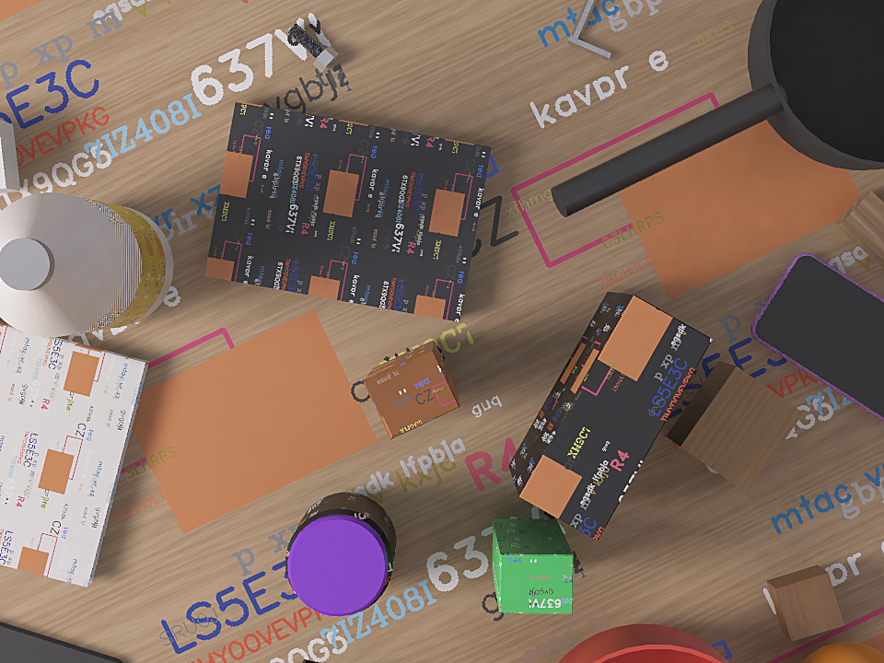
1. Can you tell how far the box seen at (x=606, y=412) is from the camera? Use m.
approximately 1.25 m
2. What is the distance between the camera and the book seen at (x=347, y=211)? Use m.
approximately 1.43 m
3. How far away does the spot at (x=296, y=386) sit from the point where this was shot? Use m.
approximately 1.45 m
